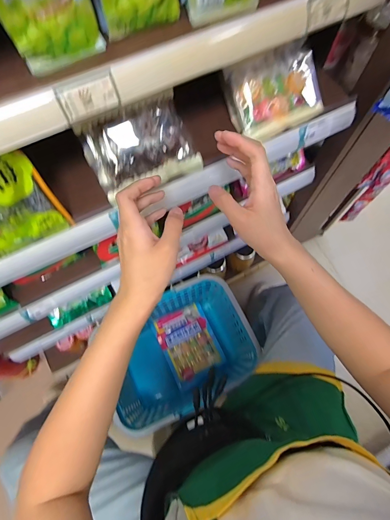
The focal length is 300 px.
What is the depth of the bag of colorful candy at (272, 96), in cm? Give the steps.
Edges: (228, 109), (316, 73)
Physical size ~ 15.9 cm
Apparent size = sqrt((316 - 228)**2 + (109 - 73)**2) = 95 px
Distance from the camera = focal length * physical size / apparent size = 300 * 15.9 / 95 = 50.2 cm
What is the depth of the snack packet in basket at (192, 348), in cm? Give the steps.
Edges: (171, 312), (201, 372)
Physical size ~ 20.6 cm
Apparent size = sqrt((201 - 171)**2 + (372 - 312)**2) = 67 px
Distance from the camera = focal length * physical size / apparent size = 300 * 20.6 / 67 = 92.2 cm
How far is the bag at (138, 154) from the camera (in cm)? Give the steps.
Edges: (88, 164), (183, 124)
Physical size ~ 15.0 cm
Apparent size = sqrt((183 - 88)**2 + (164 - 124)**2) = 103 px
Distance from the camera = focal length * physical size / apparent size = 300 * 15.0 / 103 = 43.7 cm
